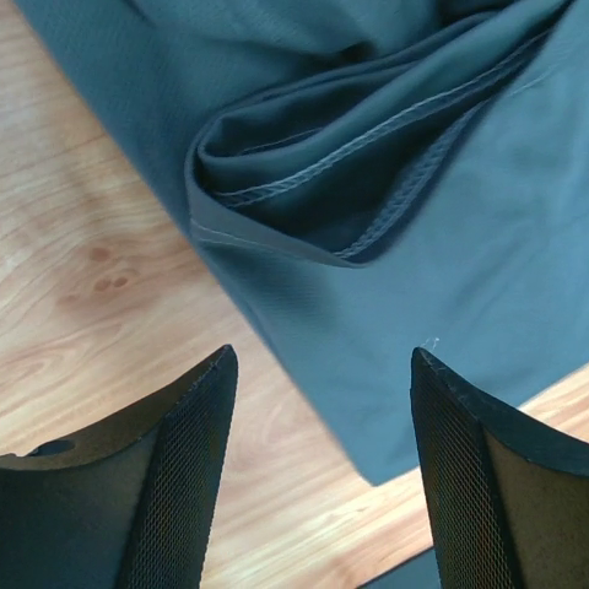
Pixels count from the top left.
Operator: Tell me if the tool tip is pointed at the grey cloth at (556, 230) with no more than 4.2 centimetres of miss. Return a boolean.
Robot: False
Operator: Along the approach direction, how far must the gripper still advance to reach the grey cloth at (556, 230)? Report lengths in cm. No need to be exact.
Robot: 7 centimetres.
